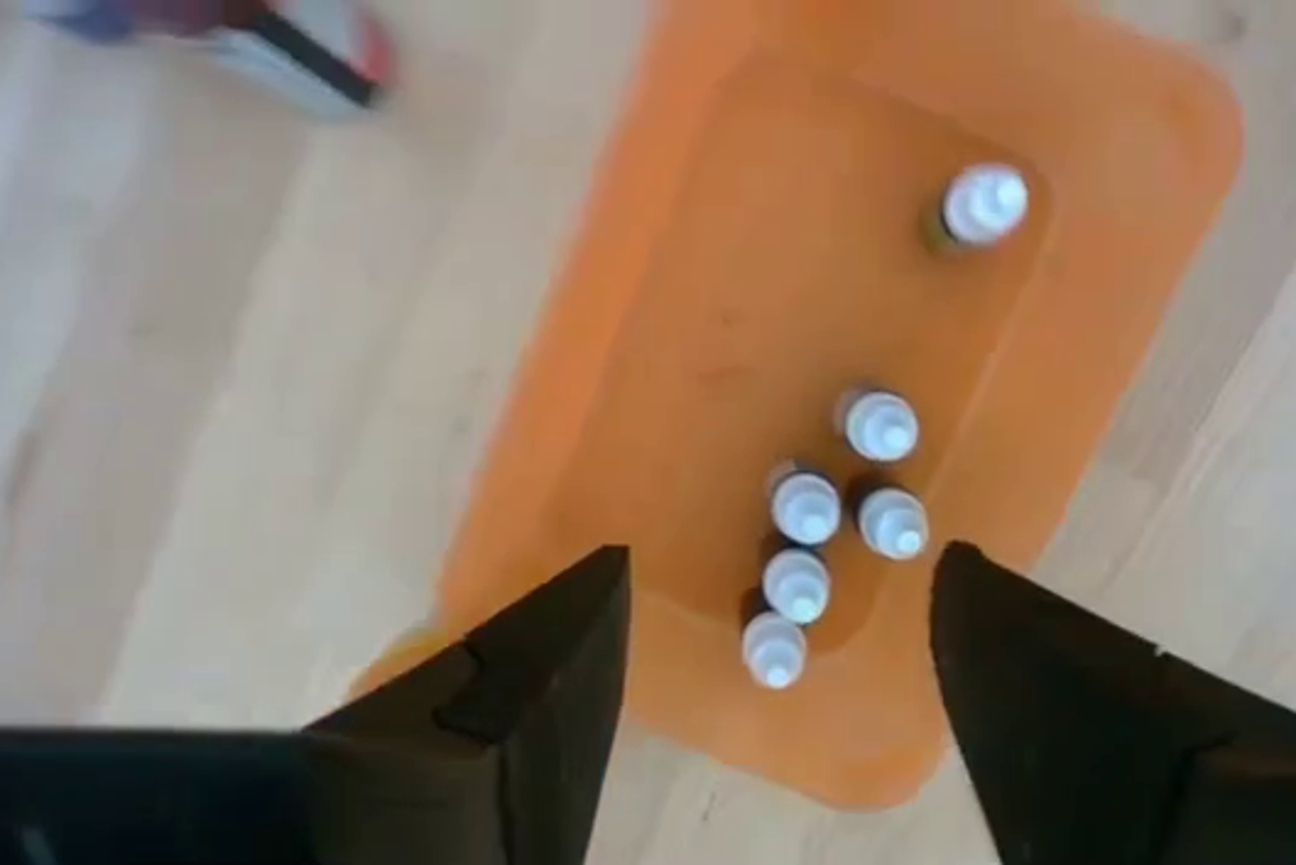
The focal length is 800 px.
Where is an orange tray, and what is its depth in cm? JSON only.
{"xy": [758, 292], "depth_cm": 23.8}
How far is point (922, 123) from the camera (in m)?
0.230
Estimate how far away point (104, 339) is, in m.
0.245
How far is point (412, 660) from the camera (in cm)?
25.8
